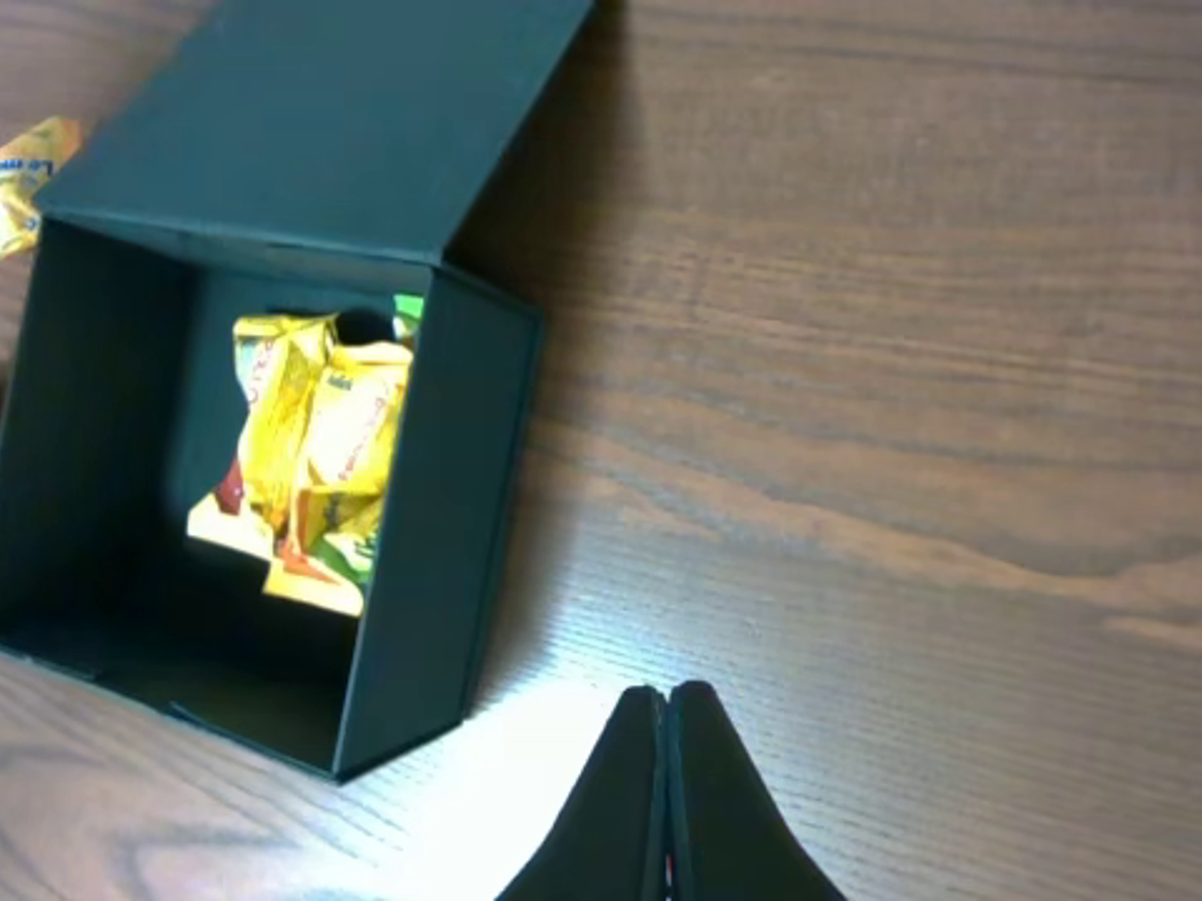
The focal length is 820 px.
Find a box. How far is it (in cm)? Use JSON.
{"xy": [271, 191], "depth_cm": 30.9}
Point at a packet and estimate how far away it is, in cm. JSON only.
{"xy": [3, 178], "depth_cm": 40.6}
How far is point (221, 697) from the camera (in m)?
0.32
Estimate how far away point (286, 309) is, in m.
0.39
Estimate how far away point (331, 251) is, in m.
0.29
